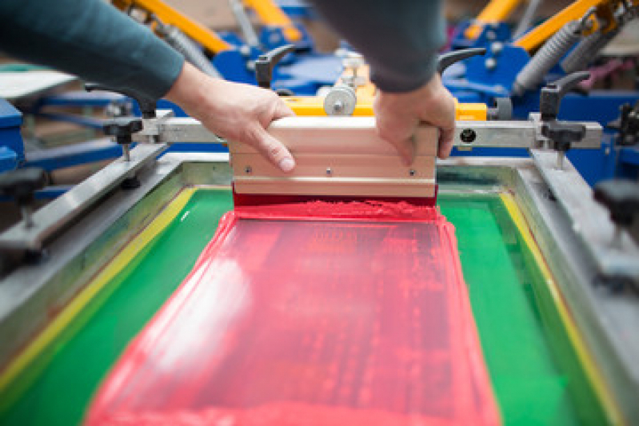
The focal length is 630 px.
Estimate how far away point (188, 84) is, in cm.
70.6
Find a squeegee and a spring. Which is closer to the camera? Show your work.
Squeegee: at (336, 165), depth ≈ 76.2 cm
Spring: at (546, 57), depth ≈ 119.4 cm
Depths: 76.2 < 119.4
Closer to the camera: squeegee
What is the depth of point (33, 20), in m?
0.609
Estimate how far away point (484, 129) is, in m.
0.815
